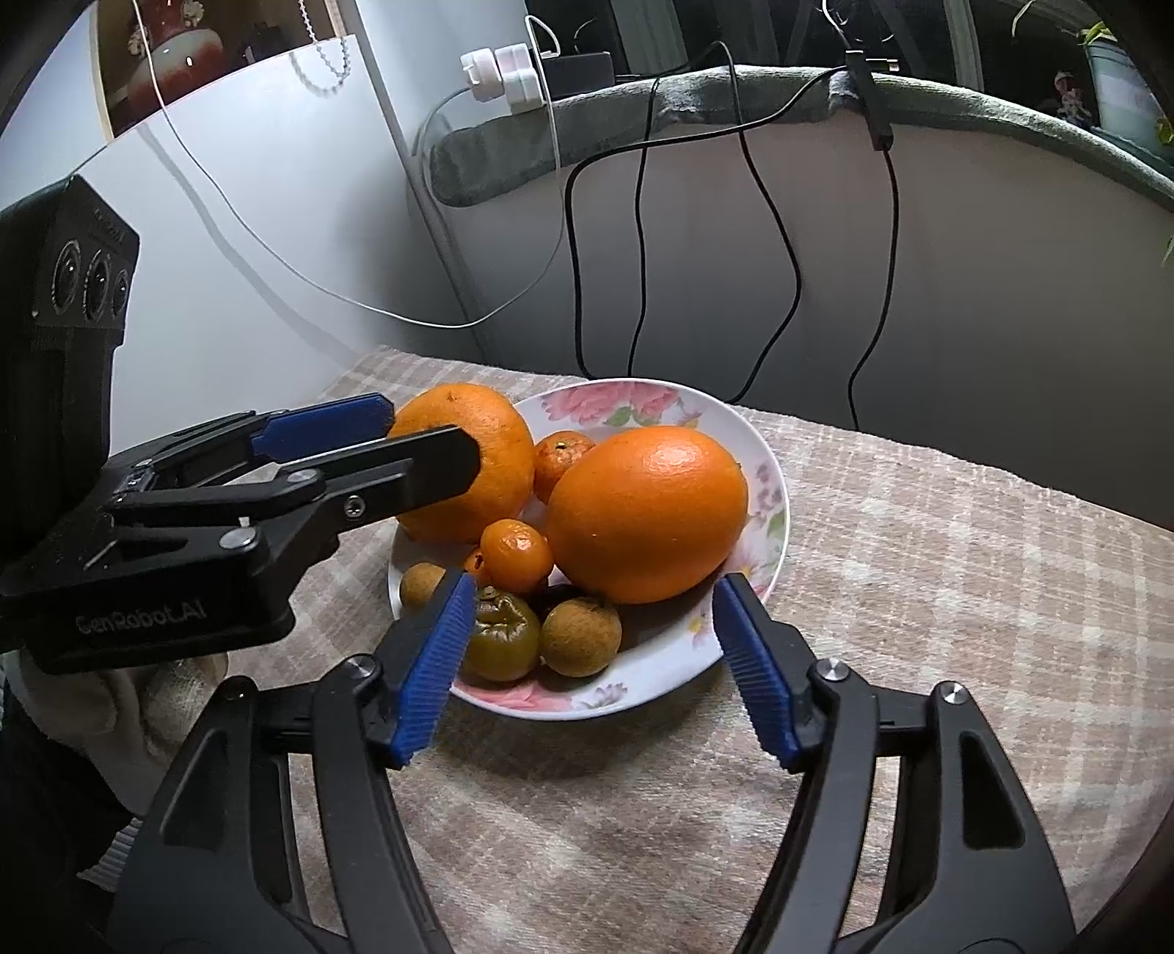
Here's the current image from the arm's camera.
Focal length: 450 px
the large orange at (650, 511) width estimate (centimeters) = 7
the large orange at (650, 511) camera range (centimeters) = 14
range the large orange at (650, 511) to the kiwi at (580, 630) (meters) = 0.04
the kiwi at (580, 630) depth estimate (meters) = 0.14
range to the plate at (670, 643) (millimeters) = 148
